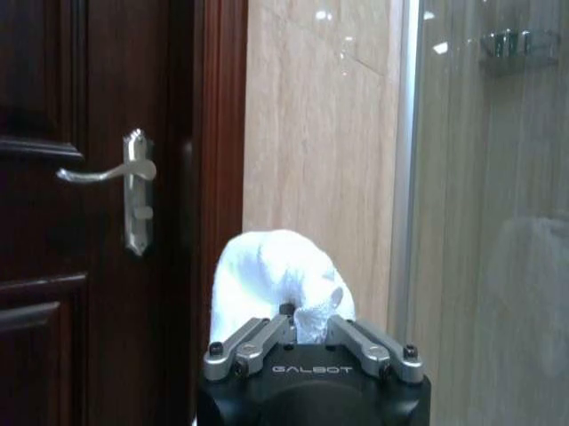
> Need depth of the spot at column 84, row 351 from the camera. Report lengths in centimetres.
39.6 centimetres
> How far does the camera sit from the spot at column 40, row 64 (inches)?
14.0 inches
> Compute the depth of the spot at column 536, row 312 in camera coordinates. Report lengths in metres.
0.605 metres
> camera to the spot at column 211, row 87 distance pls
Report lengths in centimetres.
43.3 centimetres
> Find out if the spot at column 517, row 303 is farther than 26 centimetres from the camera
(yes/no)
yes
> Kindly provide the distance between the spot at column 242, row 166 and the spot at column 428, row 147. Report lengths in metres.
0.512 metres
